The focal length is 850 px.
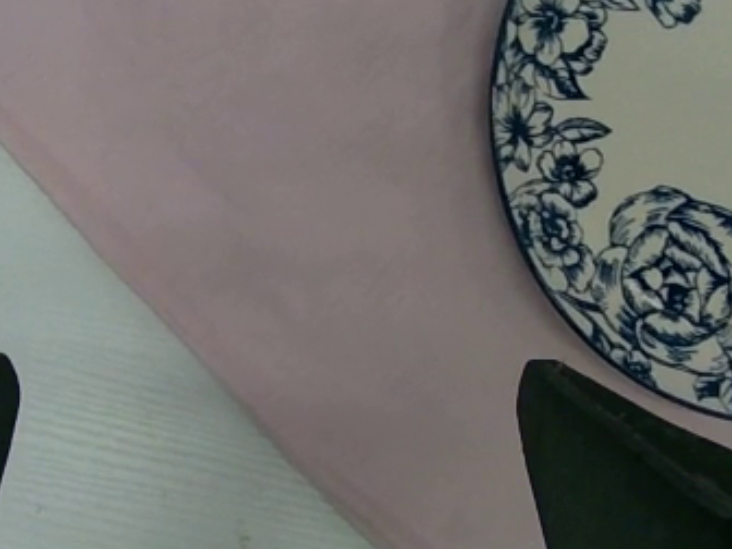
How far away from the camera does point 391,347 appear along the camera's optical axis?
0.304m

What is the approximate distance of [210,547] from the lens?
30.5cm

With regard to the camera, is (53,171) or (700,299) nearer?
(53,171)

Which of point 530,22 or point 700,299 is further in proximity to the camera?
point 700,299

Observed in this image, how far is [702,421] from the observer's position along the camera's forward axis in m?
0.316

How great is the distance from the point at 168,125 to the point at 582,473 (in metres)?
0.213

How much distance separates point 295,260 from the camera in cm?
29.8

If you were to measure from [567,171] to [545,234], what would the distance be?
2.4 cm

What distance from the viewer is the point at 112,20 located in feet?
0.940

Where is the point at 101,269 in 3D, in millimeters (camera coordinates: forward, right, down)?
(294, -93, -2)

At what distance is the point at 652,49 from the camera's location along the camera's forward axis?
0.304 meters

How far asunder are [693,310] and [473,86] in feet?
0.366

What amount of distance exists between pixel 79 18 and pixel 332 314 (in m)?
0.135

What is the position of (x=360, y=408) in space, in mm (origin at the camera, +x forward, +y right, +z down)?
(305, -2, 48)

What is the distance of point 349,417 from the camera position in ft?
0.999

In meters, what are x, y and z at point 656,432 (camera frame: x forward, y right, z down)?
(0.108, 0.036, 0.019)

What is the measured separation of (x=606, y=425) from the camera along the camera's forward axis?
0.110 metres

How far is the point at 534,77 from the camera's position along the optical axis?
11.61 inches

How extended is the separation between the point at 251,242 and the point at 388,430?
0.083 meters

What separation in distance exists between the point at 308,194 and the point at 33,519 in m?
0.153
